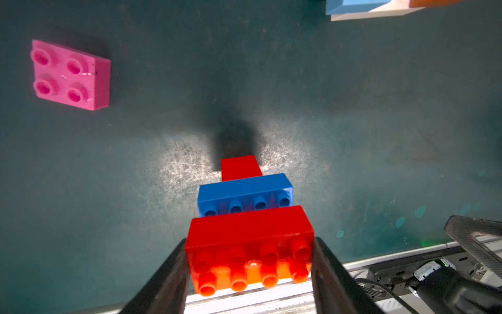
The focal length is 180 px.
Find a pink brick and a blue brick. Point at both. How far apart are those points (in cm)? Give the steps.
Pink brick: at (72, 73), depth ≈ 10.9 cm
Blue brick: at (262, 192), depth ≈ 10.2 cm
Offset across the image ≈ 13.5 cm
Depth offset = 10.9 − 10.2 = 0.7 cm
Distance = √(offset across the image² + depth offset²) = √(13.5² + 0.7²) = 13.5 cm
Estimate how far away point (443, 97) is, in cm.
17.2
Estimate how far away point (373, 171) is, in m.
0.190
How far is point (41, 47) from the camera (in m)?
0.103
